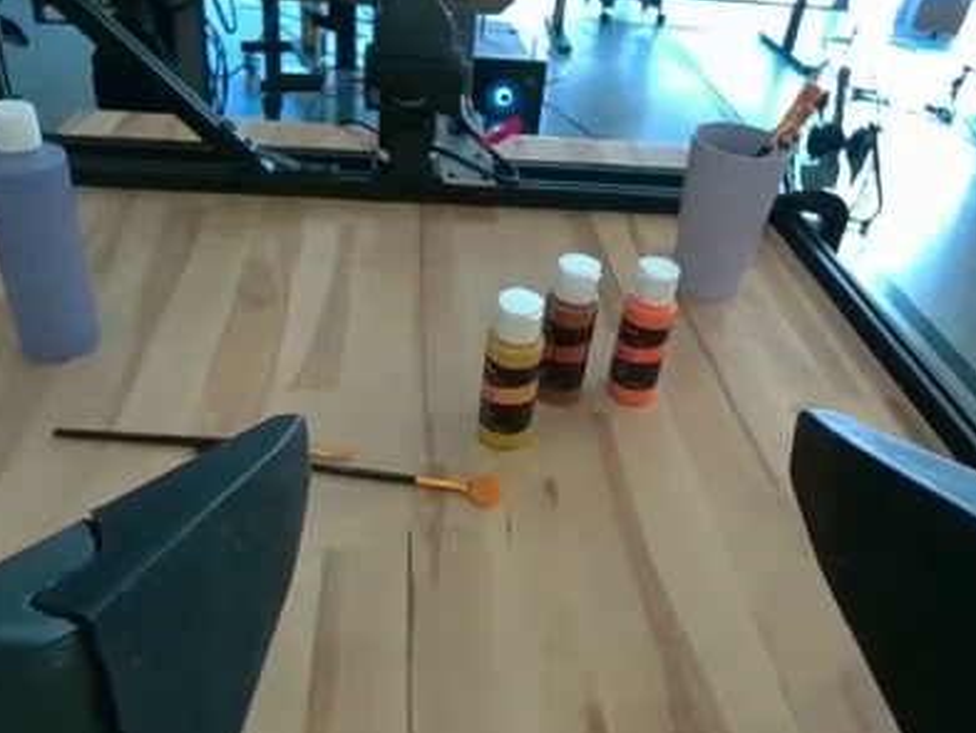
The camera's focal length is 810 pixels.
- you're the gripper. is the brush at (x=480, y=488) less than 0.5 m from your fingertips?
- yes
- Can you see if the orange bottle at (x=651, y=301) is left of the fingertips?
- no
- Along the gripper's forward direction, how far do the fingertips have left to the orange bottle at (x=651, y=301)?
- approximately 0.378 m
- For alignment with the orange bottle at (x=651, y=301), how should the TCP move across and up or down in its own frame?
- right: 0.087 m, then down: 0.114 m
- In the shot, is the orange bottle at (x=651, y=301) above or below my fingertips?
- above
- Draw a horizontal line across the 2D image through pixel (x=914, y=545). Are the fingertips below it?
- no
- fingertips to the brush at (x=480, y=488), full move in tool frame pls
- left: 0.019 m, then down: 0.201 m, then forward: 0.305 m
